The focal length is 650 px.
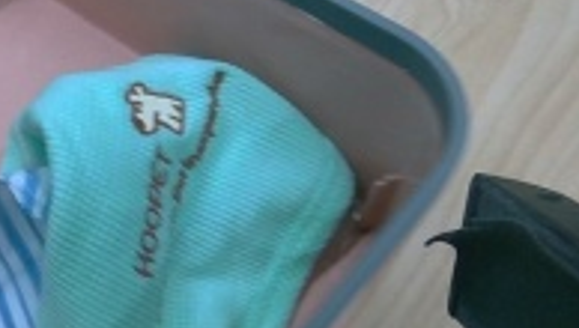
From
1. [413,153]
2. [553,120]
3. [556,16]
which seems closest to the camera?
[413,153]

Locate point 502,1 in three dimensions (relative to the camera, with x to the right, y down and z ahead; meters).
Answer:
(0.100, -0.077, 0.343)

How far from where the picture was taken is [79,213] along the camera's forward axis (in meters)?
0.20

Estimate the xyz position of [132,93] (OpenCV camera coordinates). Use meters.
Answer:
(-0.054, -0.024, 0.221)

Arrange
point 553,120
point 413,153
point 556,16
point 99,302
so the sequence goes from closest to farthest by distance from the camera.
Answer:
point 99,302 → point 413,153 → point 553,120 → point 556,16

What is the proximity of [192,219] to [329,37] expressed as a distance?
80 mm

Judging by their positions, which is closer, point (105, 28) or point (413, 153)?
point (413, 153)

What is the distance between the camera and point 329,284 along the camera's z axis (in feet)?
0.84

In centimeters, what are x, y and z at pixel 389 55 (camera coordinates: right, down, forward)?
(3.0, -3.4, 22.0)

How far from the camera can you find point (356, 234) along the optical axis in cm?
26.3

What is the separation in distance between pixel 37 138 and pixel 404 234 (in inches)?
4.76

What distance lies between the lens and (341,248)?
260mm

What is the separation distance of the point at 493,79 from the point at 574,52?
4.0 cm

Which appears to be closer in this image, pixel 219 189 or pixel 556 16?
pixel 219 189

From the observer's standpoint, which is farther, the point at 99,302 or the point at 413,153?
the point at 413,153

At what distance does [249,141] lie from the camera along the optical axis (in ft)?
0.81

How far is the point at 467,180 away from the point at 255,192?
0.318 feet

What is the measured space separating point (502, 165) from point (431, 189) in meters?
0.11

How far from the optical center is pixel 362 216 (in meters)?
0.26

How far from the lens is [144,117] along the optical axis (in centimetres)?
21.9

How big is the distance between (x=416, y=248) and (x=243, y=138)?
0.276 ft

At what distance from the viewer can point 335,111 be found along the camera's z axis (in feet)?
0.81

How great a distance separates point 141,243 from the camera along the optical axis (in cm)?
20.9
